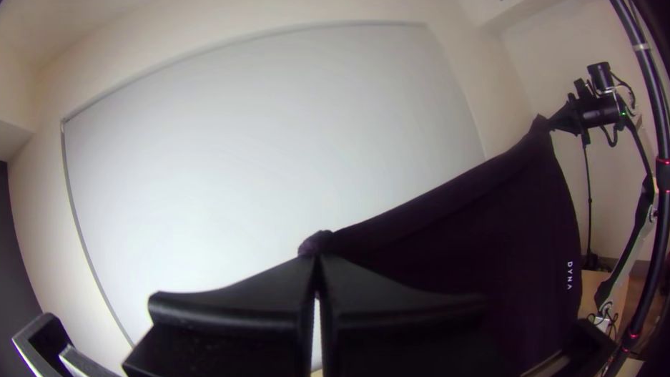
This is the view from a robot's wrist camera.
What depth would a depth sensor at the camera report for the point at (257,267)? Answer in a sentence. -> The distance from the camera to the point at (257,267) is 0.771 m.
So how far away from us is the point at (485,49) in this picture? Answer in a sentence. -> The point at (485,49) appears at a camera distance of 1.202 m.
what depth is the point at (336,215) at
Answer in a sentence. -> The camera sees the point at (336,215) at a depth of 0.858 m.
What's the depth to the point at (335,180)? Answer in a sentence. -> In this image, the depth of the point at (335,180) is roughly 0.866 m.
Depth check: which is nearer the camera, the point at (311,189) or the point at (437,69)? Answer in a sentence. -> Comparing the point at (311,189) and the point at (437,69), the smaller distance from the camera belongs to the point at (311,189).
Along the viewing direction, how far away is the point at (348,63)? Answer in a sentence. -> In camera coordinates, the point at (348,63) has a depth of 0.902 m.
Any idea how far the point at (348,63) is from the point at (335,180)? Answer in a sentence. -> The direct distance between the point at (348,63) and the point at (335,180) works out to 0.480 m.
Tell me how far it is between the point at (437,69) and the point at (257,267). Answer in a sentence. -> The straight-line distance between the point at (437,69) and the point at (257,267) is 1.191 m.
